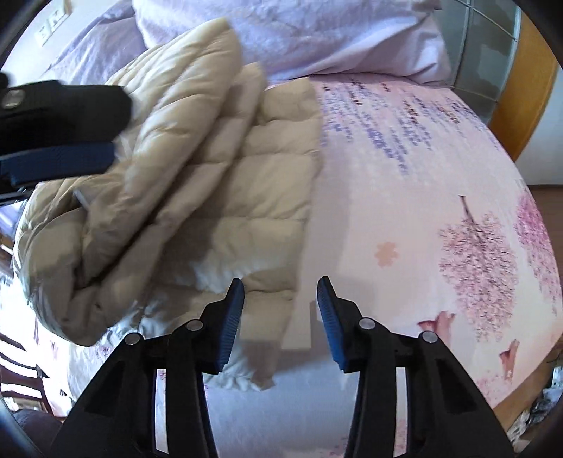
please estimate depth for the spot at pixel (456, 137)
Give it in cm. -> 22.2
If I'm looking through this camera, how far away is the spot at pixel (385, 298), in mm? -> 146
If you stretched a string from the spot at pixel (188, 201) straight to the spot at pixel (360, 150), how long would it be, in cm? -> 19.1
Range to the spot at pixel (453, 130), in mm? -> 229
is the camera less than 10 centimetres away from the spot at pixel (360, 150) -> no
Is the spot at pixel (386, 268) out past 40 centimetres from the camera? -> no
